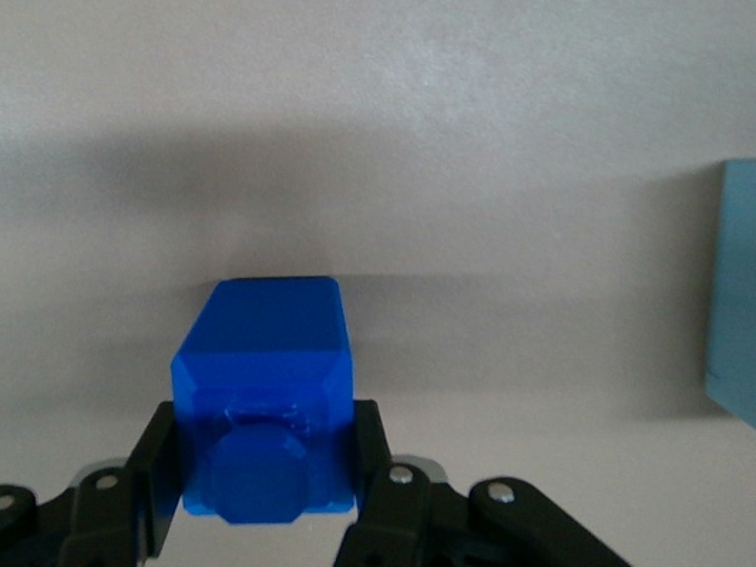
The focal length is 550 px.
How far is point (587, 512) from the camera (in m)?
0.22
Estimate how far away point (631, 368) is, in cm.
21.0
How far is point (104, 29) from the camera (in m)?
0.19
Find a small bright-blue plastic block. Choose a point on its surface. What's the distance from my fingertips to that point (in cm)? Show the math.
Where the fingertips would meet: pixel (272, 414), depth: about 15.5 cm
Small bright-blue plastic block: pixel (261, 368), depth: about 13.4 cm
Ahead = object depth - fingertip depth = 13.4 - 15.5 = -2.1 cm
Right of the fingertips: about -0.1 cm
Down from the fingertips: about -1.9 cm
Distance = sqrt(ahead^2 + right^2 + down^2) = sqrt((-2.1)^2 + (-0.1)^2 + (-1.9)^2) = 2.8 cm
